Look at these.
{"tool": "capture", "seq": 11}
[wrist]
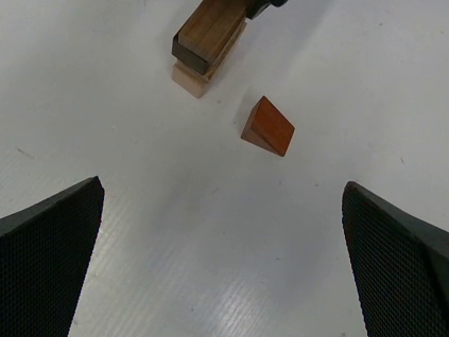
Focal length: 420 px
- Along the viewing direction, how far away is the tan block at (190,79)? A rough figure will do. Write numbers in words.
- Thirty-three centimetres.
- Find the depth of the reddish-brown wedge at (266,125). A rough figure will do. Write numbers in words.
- Thirty-three centimetres.
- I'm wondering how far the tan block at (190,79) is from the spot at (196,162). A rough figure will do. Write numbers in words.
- Seven centimetres.
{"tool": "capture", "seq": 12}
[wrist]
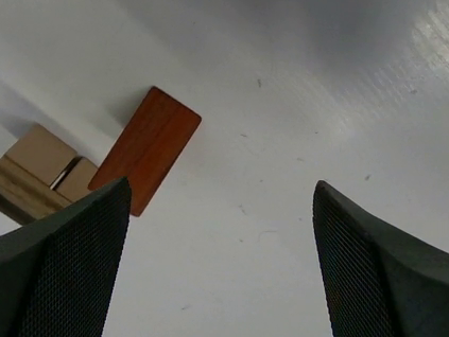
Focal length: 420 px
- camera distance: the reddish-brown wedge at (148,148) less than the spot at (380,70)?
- No.
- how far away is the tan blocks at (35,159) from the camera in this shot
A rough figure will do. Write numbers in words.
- Twenty-four centimetres.
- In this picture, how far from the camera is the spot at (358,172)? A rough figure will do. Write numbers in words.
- Twenty centimetres.
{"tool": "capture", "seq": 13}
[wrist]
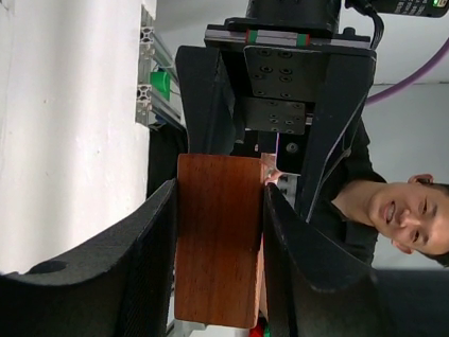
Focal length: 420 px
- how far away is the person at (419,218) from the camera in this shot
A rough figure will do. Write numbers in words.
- One hundred twelve centimetres.
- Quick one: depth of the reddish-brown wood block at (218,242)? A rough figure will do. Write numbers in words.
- Fourteen centimetres.
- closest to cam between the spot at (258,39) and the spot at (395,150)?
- The spot at (258,39).
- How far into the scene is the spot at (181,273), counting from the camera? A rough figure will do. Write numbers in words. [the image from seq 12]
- Thirty-three centimetres.
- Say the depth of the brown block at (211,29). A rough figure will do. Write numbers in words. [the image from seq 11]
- Twenty-seven centimetres.
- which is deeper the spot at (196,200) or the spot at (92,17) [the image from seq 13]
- The spot at (92,17).
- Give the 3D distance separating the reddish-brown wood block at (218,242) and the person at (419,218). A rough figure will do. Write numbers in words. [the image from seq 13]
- One hundred thirteen centimetres.
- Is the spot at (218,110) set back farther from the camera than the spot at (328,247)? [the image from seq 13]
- Yes.
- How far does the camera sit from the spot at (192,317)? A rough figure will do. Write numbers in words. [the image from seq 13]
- Fourteen centimetres.
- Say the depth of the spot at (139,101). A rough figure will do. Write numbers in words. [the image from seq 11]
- Thirty-five centimetres.
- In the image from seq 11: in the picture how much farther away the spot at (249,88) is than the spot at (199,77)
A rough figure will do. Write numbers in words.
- Five centimetres.
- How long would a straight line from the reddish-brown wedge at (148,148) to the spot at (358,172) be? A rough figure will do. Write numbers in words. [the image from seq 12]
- Ten centimetres.
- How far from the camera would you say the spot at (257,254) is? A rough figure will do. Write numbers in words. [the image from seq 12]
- Twenty-eight centimetres.
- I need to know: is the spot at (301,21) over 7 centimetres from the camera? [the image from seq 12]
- Yes.
